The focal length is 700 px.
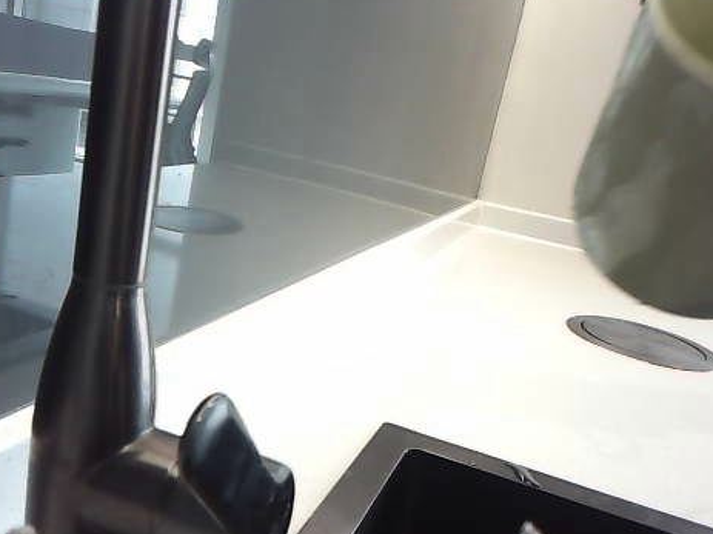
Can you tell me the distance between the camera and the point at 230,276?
507mm

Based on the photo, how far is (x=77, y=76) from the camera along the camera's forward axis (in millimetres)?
315

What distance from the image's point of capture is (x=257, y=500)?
0.207 m

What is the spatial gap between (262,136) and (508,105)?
92.5cm

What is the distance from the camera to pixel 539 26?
128.8 cm

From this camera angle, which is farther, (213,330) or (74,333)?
(213,330)

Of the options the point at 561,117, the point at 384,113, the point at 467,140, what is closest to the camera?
the point at 384,113

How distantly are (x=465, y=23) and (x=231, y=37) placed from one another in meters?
0.600

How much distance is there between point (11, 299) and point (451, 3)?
2.337 feet

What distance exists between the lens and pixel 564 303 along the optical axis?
0.921 m

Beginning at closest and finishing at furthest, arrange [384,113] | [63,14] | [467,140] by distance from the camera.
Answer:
1. [63,14]
2. [384,113]
3. [467,140]

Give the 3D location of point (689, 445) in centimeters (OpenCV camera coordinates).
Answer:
(25.3, 13.6, 54.0)

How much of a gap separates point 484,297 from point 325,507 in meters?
0.538

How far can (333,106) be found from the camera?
61.1 cm

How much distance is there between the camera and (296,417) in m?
0.466

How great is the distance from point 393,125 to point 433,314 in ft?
0.703

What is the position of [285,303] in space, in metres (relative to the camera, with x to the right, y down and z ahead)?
(-0.058, 0.030, 0.568)

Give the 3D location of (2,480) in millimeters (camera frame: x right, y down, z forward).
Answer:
(-155, 94, 302)

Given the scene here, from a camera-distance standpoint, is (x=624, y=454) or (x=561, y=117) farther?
(x=561, y=117)

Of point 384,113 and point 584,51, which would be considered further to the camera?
point 584,51

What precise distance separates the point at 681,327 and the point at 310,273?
0.534 meters

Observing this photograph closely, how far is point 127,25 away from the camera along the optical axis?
0.704ft

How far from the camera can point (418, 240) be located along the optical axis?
951 millimetres
